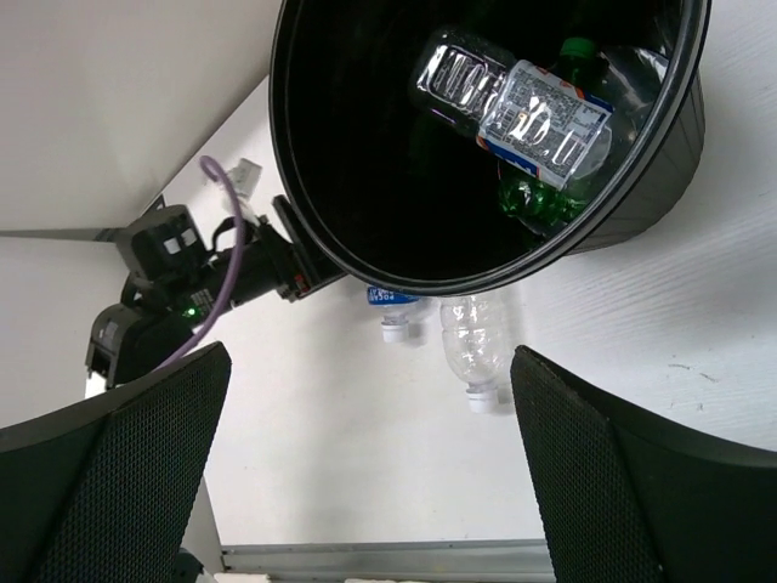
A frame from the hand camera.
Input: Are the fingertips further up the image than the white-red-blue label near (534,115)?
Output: no
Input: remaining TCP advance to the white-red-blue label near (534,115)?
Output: 21.5 centimeters
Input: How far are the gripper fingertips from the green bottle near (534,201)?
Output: 31.2 centimeters
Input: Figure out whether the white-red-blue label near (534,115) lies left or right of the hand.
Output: right
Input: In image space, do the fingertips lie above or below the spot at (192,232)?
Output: below
